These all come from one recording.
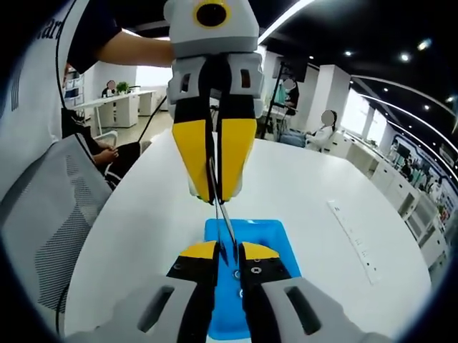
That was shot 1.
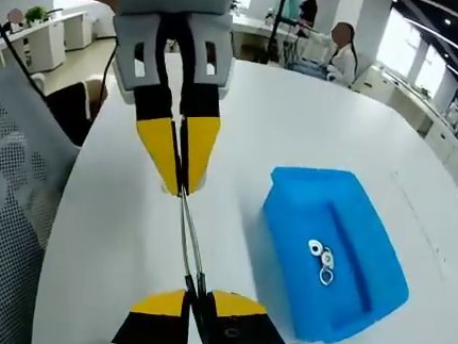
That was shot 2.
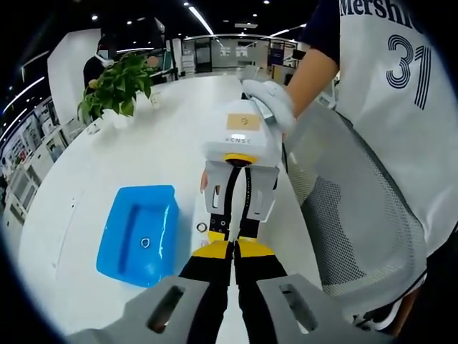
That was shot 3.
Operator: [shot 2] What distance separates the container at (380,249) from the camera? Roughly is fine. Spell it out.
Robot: one hundred ninety-three millimetres
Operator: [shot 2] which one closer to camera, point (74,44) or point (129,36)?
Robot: point (129,36)
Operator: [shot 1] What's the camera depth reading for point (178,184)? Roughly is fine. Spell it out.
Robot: three hundred forty-one millimetres
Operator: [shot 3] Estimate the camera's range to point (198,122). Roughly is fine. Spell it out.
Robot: five hundred twenty-three millimetres
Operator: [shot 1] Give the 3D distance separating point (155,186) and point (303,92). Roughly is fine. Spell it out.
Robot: four thousand six hundred six millimetres
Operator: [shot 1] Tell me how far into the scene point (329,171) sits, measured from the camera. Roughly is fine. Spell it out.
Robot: five hundred eighty-seven millimetres
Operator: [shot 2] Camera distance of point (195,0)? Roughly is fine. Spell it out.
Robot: one hundred five millimetres
